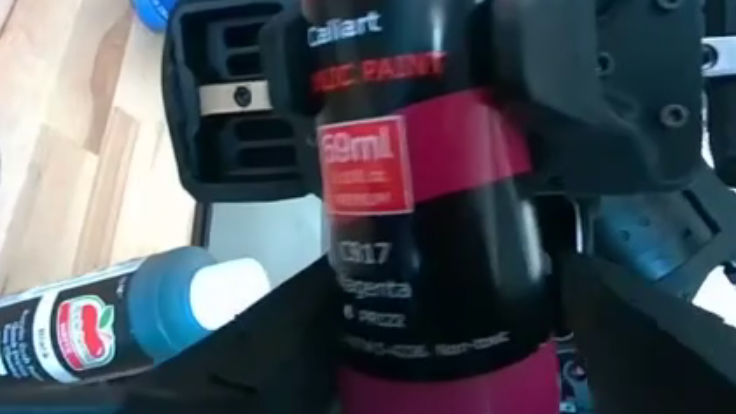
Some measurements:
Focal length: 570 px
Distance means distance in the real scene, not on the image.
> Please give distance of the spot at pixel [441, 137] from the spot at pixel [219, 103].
Estimated: 0.109 m.
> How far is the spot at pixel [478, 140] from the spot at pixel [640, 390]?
About 0.042 m apart.
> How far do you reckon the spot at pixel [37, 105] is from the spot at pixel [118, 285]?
It's about 0.185 m.
